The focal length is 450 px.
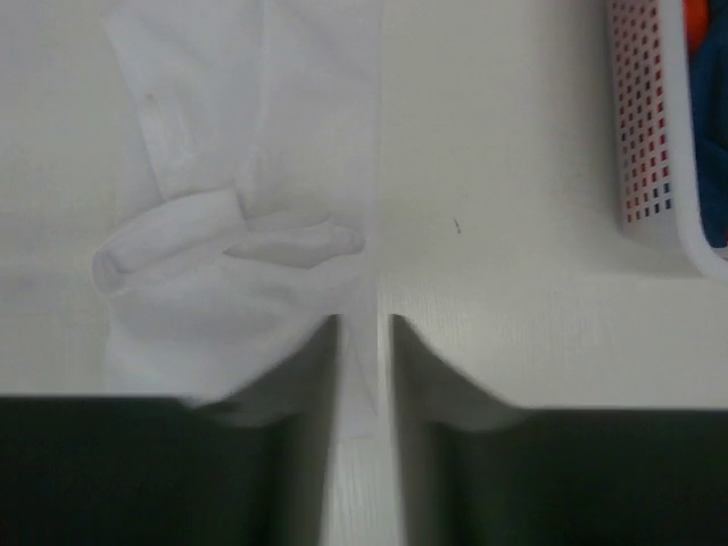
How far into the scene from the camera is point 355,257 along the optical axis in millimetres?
345

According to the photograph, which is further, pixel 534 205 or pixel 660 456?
pixel 534 205

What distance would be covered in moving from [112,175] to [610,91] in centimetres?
40.7

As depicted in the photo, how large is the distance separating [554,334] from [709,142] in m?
0.17

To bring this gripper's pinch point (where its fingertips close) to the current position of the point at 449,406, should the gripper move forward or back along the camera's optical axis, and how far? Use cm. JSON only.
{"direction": "back", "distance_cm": 7.3}

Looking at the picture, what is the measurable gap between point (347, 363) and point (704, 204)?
273 millimetres

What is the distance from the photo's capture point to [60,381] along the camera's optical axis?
31.8cm

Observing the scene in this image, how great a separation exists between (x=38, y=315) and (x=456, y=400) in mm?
350

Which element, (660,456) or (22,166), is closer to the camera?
(660,456)

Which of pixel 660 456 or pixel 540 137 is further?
pixel 540 137

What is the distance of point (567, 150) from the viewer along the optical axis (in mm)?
372

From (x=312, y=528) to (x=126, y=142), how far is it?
13.31 inches

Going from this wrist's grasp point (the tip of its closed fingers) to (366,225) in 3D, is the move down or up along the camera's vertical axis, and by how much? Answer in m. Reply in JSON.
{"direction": "up", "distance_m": 0.055}

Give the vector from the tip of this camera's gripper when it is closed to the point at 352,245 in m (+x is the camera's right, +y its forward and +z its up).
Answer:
(-0.010, 0.197, 0.040)

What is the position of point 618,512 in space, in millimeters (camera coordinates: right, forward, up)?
(17, 30, -16)

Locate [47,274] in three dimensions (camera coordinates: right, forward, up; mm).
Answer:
(-233, 324, -1)

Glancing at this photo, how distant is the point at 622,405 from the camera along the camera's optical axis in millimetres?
344

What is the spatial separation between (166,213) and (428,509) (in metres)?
0.32

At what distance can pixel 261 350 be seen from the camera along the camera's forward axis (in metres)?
0.33

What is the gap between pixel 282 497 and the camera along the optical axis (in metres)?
0.06

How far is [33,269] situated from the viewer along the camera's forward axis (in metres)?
0.32

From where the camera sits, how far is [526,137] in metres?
0.37

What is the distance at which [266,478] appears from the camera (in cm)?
5.5

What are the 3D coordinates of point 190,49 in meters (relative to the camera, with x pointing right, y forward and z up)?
(-0.138, 0.349, 0.175)

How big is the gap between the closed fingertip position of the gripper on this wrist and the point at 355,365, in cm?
19.2
